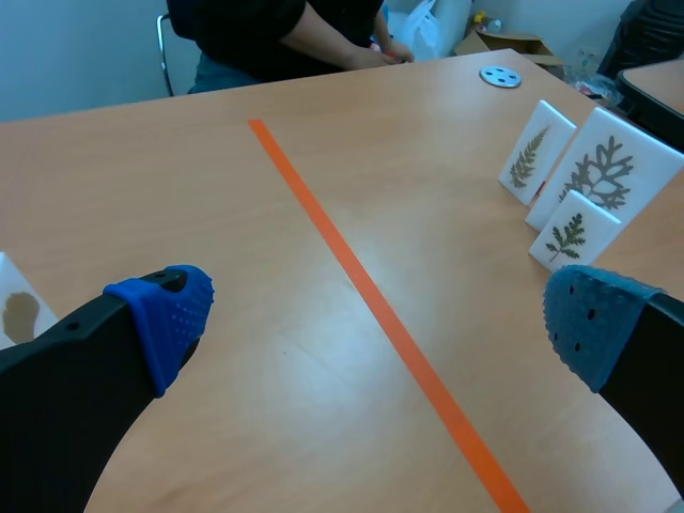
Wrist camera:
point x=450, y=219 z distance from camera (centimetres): 50
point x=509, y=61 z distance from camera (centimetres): 82
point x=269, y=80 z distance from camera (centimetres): 88
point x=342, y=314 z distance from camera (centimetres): 39
